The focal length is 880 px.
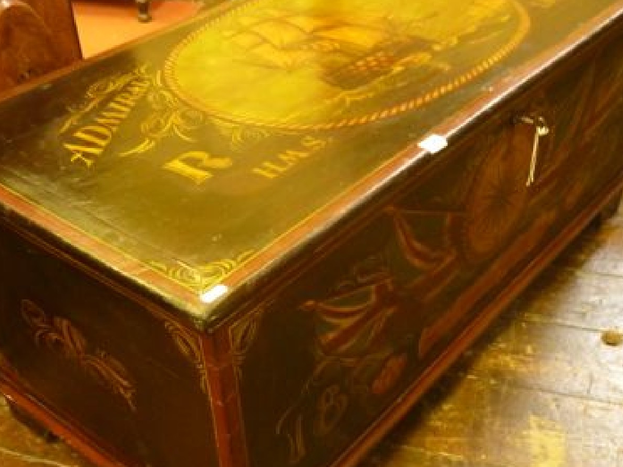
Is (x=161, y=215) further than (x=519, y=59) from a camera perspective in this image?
No

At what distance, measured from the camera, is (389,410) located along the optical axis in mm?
1374

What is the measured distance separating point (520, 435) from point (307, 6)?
0.88 metres

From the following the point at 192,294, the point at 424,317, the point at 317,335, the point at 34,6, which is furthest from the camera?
the point at 34,6

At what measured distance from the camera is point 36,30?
1.62 meters

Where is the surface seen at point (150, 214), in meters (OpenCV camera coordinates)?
(-0.19, -0.02, 1.08)

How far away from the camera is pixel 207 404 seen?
1032mm

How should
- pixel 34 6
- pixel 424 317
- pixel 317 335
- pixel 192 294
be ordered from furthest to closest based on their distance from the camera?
1. pixel 34 6
2. pixel 424 317
3. pixel 317 335
4. pixel 192 294

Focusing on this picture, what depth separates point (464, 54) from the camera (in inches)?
57.7

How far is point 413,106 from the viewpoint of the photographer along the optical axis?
1.31 metres

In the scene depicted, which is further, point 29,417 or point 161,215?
point 29,417

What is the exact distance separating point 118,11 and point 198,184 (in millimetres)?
2176

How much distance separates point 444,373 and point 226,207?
62cm

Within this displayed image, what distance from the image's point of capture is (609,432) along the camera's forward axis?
144 centimetres

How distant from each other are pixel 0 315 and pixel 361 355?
0.55 metres

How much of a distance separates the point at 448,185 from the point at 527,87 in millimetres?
222

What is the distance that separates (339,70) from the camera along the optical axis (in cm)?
144

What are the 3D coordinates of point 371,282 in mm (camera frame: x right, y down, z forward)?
(82, 67, 1199)

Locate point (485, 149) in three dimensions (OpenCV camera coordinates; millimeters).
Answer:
(268, -128, 1356)

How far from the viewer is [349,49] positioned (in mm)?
1512

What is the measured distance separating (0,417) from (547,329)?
1.02 m

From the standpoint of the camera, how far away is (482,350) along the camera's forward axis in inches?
64.3
